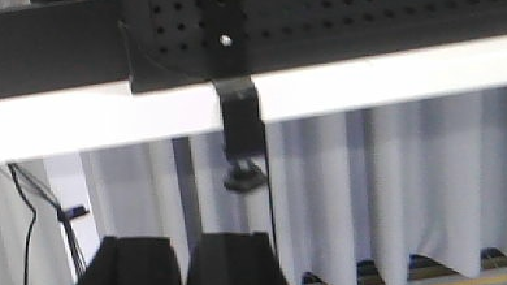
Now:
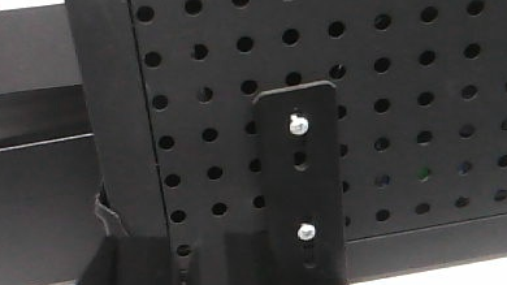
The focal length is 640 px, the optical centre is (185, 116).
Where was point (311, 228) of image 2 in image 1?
[228, 38]
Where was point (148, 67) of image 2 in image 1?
out of view
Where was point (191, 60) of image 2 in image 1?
out of view
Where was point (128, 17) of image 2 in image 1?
out of view
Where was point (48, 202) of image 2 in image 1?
[93, 33]
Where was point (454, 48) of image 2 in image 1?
out of view
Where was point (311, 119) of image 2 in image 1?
out of view
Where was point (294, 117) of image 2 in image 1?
out of view
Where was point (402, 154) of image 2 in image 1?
out of view
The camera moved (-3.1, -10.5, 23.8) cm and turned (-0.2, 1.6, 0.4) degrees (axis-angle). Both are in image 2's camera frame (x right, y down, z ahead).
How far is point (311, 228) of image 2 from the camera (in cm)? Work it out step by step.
Same point in image 1: (228, 38)
Lens distortion: small
Without the rotation = (228, 38) rotated by (0.2, -1.6, -0.4) degrees = (210, 36)
Disparity in y = 36 - 228 = -192 px
Pixels from centre = 36 - 116 = -80 px
Depth = (focal length × move down - pixels from centre × move ahead) / disparity = (640 × (-10.5) - (-80) × 23.8) / (-192) = (-6720 - (-1904)) / (-192) = -4816 / (-192) = 25.1 cm
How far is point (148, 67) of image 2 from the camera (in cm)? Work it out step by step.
Same point in image 1: out of view, so can't triangulate
Depth ≈ 21.8 cm
